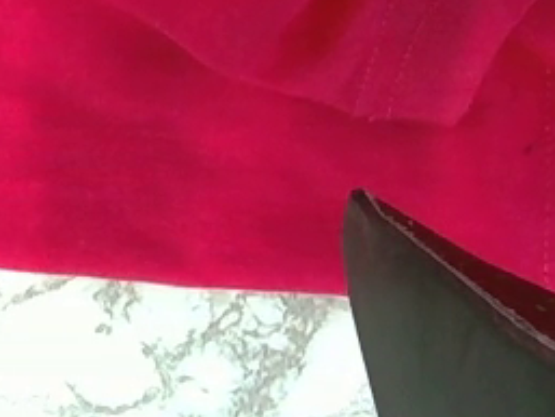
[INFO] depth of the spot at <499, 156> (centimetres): 19
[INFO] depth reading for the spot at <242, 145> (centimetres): 19
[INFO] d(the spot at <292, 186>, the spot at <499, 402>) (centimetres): 10
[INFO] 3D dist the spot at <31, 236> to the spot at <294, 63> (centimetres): 7
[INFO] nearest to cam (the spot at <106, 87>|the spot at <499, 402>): spot at <499, 402>
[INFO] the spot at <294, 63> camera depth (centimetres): 18
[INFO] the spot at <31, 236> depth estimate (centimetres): 19
